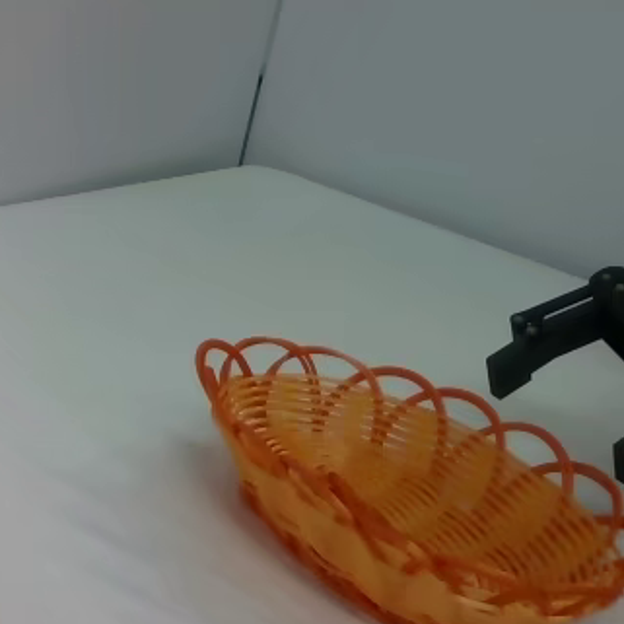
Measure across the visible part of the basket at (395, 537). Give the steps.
True span ~ 15.6 cm
Opposite edges: (206, 394), (610, 602)
Span in the image = sqrt((610 - 206)**2 + (602 - 394)**2) = 454 px
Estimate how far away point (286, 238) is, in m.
0.761
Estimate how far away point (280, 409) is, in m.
0.452
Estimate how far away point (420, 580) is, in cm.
35.0
